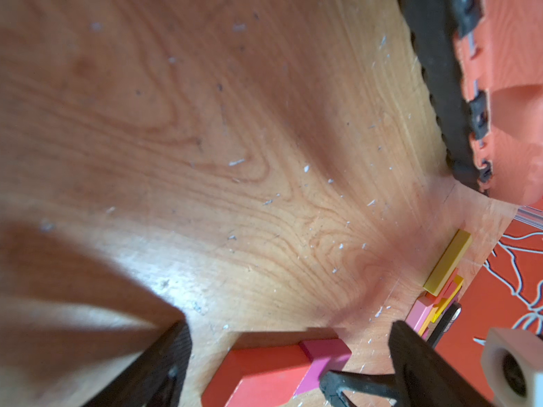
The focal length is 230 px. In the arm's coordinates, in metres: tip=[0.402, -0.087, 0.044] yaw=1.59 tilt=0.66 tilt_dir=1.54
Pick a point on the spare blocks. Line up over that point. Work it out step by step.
Spare blocks: pixel (449, 262)
Where the gripper would land: (256, 292)
Offset right in the image ≈ 0.271 m
Offset up in the image ≈ -0.121 m (measured in the arm's xy plane; from this camera angle, the point appears above the landing spot)
Image right, in the arm's axes = (cos(yaw), sin(yaw)) = (cos(1.59), sin(1.59)) = (-0.019, 1.000)
Image up, in the arm's axes = (-sin(yaw), cos(yaw)) = (-1.000, -0.019)
Move = offset right × image right + offset up × image up = 0.271 × (-0.019, 1.000) + (-0.121) × (-1.000, -0.019) = (0.116, 0.273) m
Target = tip + move = (0.402, -0.087) + (0.116, 0.273) = (0.518, 0.186) m
Distance to move = √(0.116² + 0.273²) = 0.297 m
Lined up before the move (within 0.02 m)? 0.297 ≥ 0.02, so no
